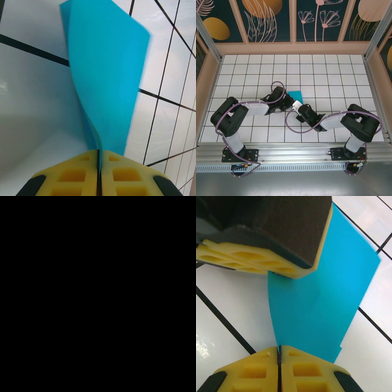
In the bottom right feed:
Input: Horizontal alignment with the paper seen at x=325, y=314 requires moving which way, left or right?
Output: Right.
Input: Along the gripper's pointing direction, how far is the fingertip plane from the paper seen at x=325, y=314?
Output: Around 1.9 in forward.
